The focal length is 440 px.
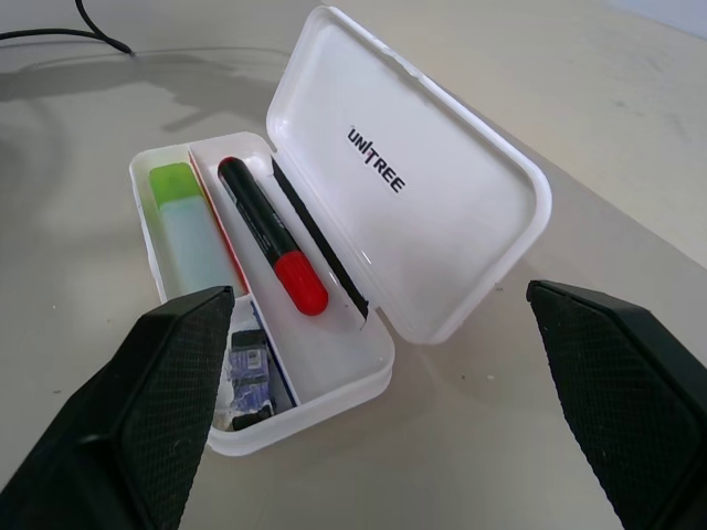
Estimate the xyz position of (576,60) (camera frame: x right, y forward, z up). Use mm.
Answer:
(264, 502, 236)

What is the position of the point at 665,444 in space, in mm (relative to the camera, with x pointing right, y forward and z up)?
(44, 60, -25)

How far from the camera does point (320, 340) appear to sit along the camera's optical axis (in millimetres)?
221

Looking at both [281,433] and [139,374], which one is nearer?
[139,374]

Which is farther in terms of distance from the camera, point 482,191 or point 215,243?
point 215,243

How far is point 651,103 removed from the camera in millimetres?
429

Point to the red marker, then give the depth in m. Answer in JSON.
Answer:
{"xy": [271, 233], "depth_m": 0.253}

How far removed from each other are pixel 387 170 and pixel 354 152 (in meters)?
0.031

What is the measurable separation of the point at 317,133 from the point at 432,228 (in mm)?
113

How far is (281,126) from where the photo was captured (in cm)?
30.4

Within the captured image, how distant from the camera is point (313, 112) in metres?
0.279

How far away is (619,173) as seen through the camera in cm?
34.3

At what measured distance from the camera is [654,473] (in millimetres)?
62

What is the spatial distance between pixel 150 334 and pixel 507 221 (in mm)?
140

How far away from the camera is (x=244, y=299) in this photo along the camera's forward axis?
0.225 meters

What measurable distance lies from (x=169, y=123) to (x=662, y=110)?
0.456m

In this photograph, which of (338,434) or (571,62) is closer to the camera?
(338,434)

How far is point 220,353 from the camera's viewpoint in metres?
0.093

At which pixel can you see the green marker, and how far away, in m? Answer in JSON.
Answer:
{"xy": [189, 226], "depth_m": 0.258}
